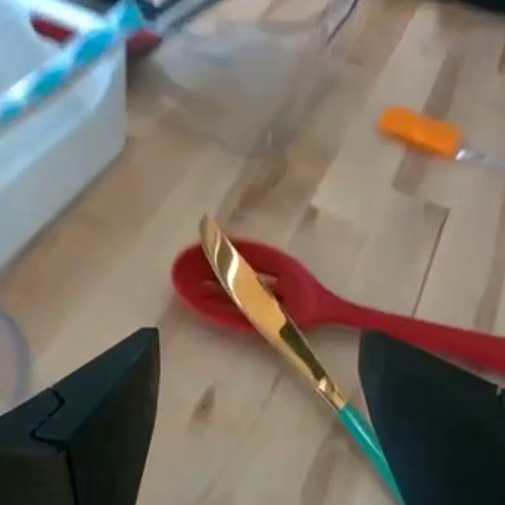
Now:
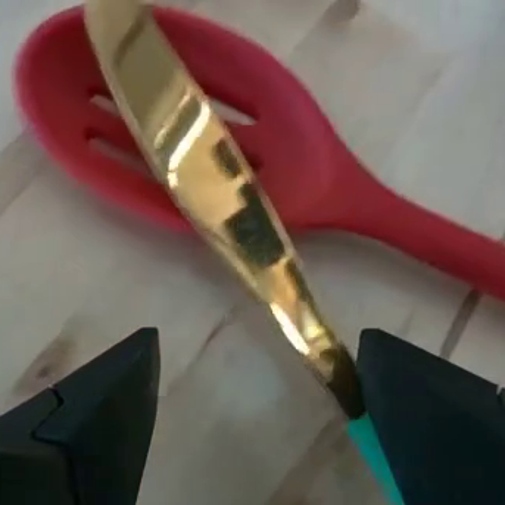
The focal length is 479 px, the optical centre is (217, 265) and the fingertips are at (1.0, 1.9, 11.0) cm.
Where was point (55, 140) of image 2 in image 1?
[190, 300]
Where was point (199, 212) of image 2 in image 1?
[260, 326]
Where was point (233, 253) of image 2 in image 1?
[278, 342]
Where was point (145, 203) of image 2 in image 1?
[235, 325]
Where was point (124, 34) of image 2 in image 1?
[218, 247]
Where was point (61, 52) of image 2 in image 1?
[190, 262]
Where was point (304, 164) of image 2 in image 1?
[303, 296]
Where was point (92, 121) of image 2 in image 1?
[206, 292]
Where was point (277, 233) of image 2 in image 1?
[295, 329]
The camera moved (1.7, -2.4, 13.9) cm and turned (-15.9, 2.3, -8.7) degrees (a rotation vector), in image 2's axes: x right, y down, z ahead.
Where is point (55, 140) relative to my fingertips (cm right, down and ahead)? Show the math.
Same point in image 1: (190, 300)
Lens distortion: small
Corrected for the turn = (190, 300) rotated by (15.9, -2.3, 8.7) degrees = (175, 160)
Disparity in x = 175 − 55 = 120 px
Pixels from centre = 175 − 217 = -42 px
Depth = (focal length × move right − pixels from centre × move ahead) ÷ disparity = (479 × 1.7 − (-42) × 13.9) ÷ 120 = (814.3 − (-583.8)) ÷ 120 = 1398.1 ÷ 120 = 11.7 cm
Right of the camera = (x − centre x) × depth ÷ focal length = (55 − 217) × 11.7 ÷ 479 = -4.0 cm
Down from the camera = (y − centre y) × depth ÷ focal length = (140 − 265) × 11.7 ÷ 479 = -3.1 cm
From the fingertips = (right, down, depth) − fingertips = (-4.0, -3.1, 11.7) − (1.0, 1.9, 11.0) = (-5.0, -5.0, 0.7) cm
Between the fingers? no
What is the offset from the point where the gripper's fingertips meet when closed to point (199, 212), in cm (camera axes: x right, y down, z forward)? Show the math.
Same point in image 1: (260, 326)
Lens distortion: small
Corrected for the turn = (260, 326) rotated by (15.9, -2.3, 8.7) degrees = (241, 197)
Disparity in x = 241 − 199 = 42 px
Pixels from centre = 241 − 217 = 24 px
Depth = (focal length × move right − pixels from centre × move ahead) ÷ disparity = (479 × 1.7 − 24 × 13.9) ÷ 42 = (814.3 − 333.6) ÷ 42 = 480.7 ÷ 42 = 11.4 cm
Right of the camera = (x − centre x) × depth ÷ focal length = (199 − 217) × 11.4 ÷ 479 = -0.4 cm
Down from the camera = (y − centre y) × depth ÷ focal length = (212 − 265) × 11.4 ÷ 479 = -1.3 cm
From the fingertips = (right, down, depth) − fingertips = (-0.4, -1.3, 11.4) − (1.0, 1.9, 11.0) = (-1.4, -3.2, 0.4) cm
Between the fingers? no
